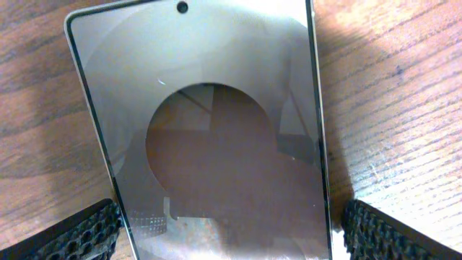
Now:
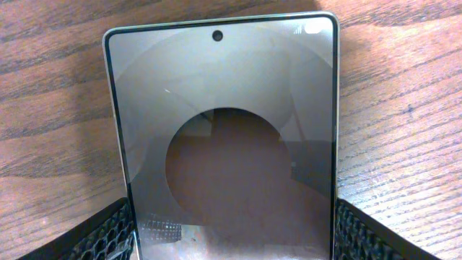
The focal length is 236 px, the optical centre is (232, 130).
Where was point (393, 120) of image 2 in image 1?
[382, 85]
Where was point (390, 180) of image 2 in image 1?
[385, 149]
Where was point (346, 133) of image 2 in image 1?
[332, 103]
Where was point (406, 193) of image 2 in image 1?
[403, 161]
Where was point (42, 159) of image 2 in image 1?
[26, 158]
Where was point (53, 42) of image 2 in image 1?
[19, 36]
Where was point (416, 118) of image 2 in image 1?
[407, 80]
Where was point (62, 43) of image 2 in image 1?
[29, 37]
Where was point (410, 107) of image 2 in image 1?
[399, 69]
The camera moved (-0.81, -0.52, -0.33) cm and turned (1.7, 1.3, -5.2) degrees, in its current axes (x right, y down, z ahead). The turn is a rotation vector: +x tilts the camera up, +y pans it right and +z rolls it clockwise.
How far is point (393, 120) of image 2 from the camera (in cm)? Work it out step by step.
Same point in image 1: (382, 85)
Lens distortion: small
Without the rotation = (382, 85) rotated by (-1.7, -1.3, 5.2) degrees = (377, 106)
Shift in x = 377 - 393 = -16 px
Pixels from centre = 377 - 232 = 145 px
Depth = (focal length * move right - pixels from centre * move ahead) / shift = (236 * (-0.81) - 145 * (-0.33)) / (-16) = (-191.16 - (-47.85)) / (-16) = -143.31 / (-16) = 9.0 cm
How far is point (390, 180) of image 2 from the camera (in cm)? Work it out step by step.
Same point in image 1: (385, 149)
Lens distortion: small
Without the rotation = (385, 149) rotated by (-1.7, -1.3, 5.2) degrees = (375, 169)
Shift in x = 375 - 390 = -15 px
Pixels from centre = 375 - 232 = 143 px
Depth = (focal length * move right - pixels from centre * move ahead) / shift = (236 * (-0.81) - 143 * (-0.33)) / (-15) = (-191.16 - (-47.19)) / (-15) = -143.97 / (-15) = 9.6 cm
